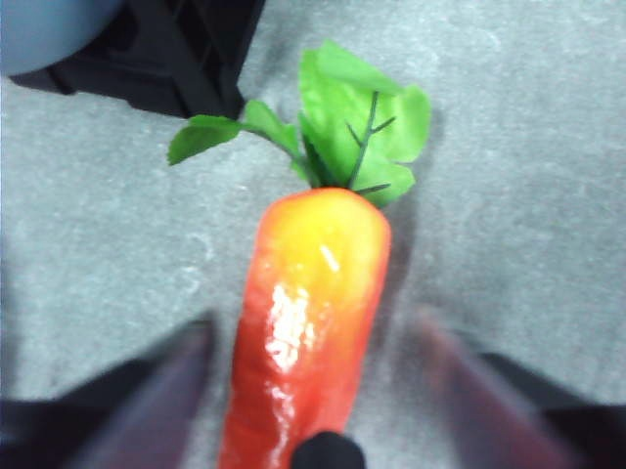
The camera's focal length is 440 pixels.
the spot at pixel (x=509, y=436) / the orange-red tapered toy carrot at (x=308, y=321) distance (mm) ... 50
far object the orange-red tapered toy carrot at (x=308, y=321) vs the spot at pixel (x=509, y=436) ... orange-red tapered toy carrot at (x=308, y=321)
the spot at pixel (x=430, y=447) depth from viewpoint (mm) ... 133
